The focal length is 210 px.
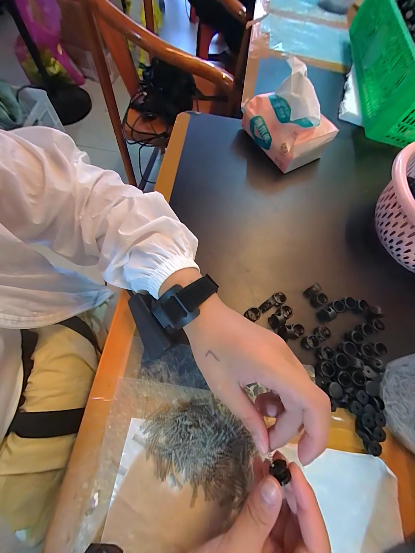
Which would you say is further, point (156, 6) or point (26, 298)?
point (156, 6)

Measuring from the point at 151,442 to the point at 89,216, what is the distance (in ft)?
0.820

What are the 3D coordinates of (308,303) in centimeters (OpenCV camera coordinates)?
(14.0, 3.7, 28.9)

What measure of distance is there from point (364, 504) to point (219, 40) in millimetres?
2406

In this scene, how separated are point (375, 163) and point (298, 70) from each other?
227 millimetres

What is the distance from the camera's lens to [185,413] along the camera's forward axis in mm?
213

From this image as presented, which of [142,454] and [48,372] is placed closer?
[142,454]

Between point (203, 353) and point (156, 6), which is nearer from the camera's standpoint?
point (203, 353)

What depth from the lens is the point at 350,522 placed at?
0.652ft

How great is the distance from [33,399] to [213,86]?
98.8 centimetres

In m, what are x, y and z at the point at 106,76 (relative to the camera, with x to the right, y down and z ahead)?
(-0.312, -0.616, 0.646)

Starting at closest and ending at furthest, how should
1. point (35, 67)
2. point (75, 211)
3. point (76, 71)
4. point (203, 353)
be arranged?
point (203, 353) < point (75, 211) < point (35, 67) < point (76, 71)

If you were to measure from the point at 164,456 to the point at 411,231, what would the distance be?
0.386 m

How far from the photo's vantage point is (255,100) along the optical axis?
0.361m

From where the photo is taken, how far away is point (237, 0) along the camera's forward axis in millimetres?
733

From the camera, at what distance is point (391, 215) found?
0.291m

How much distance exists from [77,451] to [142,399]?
2.78 inches

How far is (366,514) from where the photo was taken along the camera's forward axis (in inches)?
7.95

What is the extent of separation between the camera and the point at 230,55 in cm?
141.4

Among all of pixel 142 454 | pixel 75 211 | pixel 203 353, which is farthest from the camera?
pixel 75 211

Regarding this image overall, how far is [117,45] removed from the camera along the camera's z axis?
75.9 centimetres

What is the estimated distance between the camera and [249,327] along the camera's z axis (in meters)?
0.182

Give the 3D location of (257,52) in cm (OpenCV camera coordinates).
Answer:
(14.0, -63.3, 59.3)
